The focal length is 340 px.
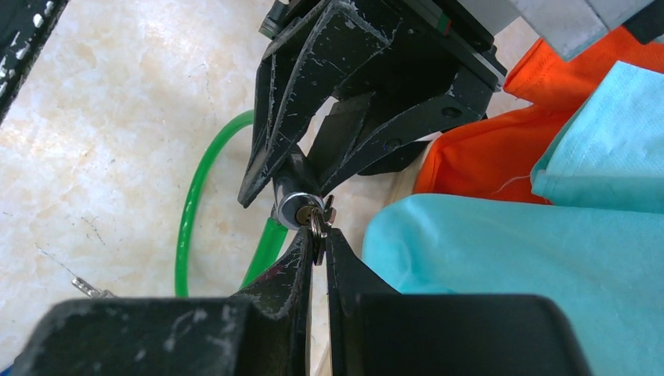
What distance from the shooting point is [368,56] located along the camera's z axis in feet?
0.37

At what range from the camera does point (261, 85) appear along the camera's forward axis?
18.0cm

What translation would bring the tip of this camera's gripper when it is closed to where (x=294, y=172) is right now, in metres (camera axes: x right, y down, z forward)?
(-0.014, -0.029, 0.010)

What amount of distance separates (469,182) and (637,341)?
0.639 feet

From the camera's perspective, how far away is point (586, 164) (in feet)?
0.70

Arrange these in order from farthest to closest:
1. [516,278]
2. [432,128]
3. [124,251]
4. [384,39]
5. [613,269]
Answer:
1. [124,251]
2. [516,278]
3. [613,269]
4. [432,128]
5. [384,39]

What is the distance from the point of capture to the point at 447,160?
407 millimetres

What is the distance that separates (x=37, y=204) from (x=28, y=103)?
0.297 feet

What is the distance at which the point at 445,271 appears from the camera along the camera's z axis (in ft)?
1.21

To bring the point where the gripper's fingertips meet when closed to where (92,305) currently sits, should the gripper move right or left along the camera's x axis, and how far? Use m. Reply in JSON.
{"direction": "left", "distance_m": 0.020}

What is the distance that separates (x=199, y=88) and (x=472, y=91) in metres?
0.33

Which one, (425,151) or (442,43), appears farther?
(425,151)

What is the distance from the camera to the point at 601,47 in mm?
252

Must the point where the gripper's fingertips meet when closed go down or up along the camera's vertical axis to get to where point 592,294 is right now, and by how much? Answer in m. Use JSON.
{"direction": "down", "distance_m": 0.059}

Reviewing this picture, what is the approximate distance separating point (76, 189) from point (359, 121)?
0.968ft

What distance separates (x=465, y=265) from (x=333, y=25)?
0.999 ft

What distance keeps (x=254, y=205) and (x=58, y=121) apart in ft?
0.66

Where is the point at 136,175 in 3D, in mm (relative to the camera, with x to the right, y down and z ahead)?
(-196, -14, 337)

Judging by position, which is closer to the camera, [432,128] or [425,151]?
[432,128]

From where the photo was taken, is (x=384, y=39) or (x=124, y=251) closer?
(x=384, y=39)

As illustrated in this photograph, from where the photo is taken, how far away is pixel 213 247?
1.212ft

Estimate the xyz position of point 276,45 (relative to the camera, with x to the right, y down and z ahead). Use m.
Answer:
(-0.028, -0.071, 0.165)

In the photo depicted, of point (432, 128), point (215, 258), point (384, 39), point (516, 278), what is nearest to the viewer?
point (384, 39)

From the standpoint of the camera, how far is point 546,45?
273 mm

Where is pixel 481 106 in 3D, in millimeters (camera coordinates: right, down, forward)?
(56, -31, 125)

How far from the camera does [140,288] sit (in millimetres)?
333

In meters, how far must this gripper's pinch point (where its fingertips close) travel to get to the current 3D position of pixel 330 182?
0.03
